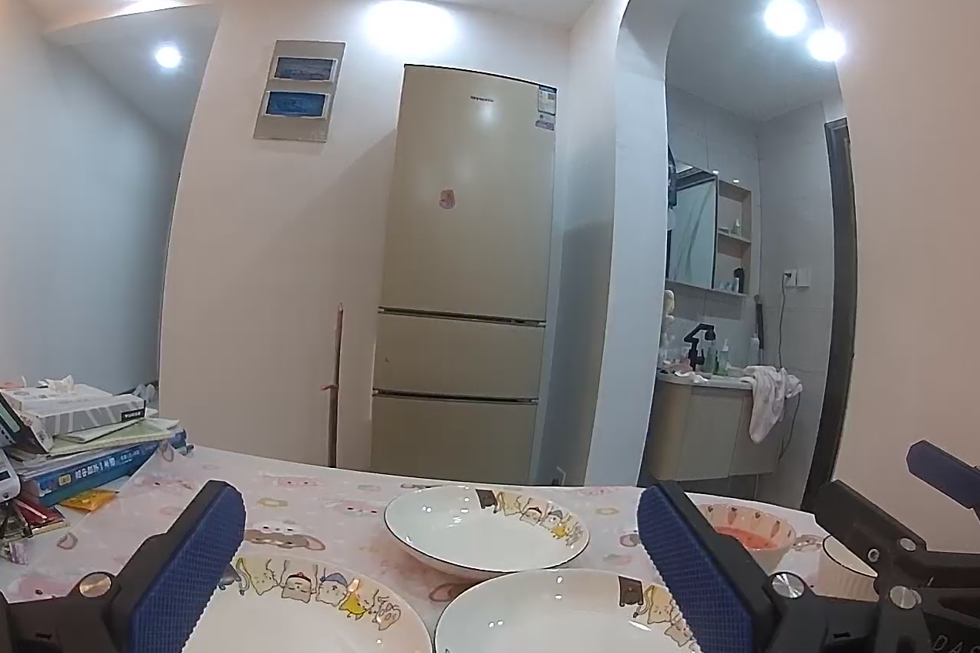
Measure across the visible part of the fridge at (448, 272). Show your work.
Physical size ≈ 51.6 cm
Opposite edges: (384, 267), (547, 282)
Apparent size = √((547 - 384)² + (282 - 267)²) = 164 px
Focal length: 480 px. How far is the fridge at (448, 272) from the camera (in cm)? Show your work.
Depth = focal length · physical size / apparent size = 480 · 51.6 / 164 = 151.0 cm
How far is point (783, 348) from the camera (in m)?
1.977
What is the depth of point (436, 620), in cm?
31.6
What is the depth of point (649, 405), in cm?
164.5
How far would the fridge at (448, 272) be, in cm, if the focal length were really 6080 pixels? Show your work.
Depth = focal length · physical size / apparent size = 6080 · 51.6 / 164 = 1913.0 cm
